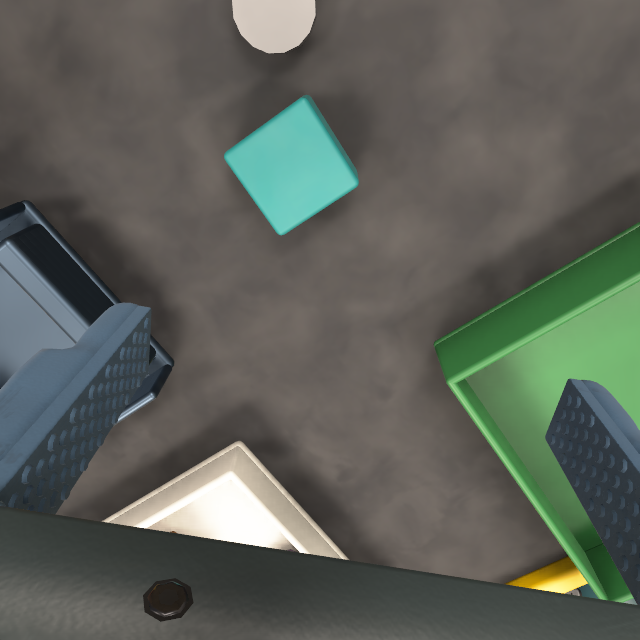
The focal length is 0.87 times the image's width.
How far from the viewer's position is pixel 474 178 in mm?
308

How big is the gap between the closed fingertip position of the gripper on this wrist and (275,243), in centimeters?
18.9

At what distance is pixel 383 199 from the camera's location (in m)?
0.32

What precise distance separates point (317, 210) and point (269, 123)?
4.7 centimetres

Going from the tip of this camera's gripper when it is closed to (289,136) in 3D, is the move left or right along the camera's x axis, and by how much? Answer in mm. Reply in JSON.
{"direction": "left", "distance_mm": 24}

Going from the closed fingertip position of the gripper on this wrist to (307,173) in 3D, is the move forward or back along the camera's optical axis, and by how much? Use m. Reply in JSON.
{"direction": "forward", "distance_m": 0.124}

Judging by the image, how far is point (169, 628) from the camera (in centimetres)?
5.2

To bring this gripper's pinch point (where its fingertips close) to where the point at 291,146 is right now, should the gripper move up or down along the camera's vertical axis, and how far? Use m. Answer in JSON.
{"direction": "up", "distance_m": 0.099}

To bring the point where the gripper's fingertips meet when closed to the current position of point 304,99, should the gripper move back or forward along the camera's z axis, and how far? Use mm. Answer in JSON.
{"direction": "forward", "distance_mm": 112}

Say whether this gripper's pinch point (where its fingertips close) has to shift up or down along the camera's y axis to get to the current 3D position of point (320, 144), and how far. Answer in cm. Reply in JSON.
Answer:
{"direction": "up", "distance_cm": 9.9}

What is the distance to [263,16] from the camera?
267 mm

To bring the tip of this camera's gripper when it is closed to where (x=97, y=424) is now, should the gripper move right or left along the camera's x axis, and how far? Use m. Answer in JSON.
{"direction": "left", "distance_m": 0.056}

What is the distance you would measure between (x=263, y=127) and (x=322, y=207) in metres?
0.05

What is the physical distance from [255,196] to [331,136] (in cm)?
4.8

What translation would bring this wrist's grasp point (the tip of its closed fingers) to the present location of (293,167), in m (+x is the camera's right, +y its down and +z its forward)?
(-0.023, -0.090, 0.123)

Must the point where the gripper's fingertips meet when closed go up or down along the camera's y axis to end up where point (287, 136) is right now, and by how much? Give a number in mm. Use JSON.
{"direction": "up", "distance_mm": 103}

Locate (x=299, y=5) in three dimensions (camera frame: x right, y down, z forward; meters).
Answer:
(-0.010, -0.149, 0.265)

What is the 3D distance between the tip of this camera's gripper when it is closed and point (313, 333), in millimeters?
199

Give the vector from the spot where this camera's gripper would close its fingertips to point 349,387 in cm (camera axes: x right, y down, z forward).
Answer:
(1.0, 2.9, 21.3)

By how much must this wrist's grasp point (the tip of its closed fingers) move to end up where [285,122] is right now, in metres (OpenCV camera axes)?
(-0.026, -0.109, 0.115)
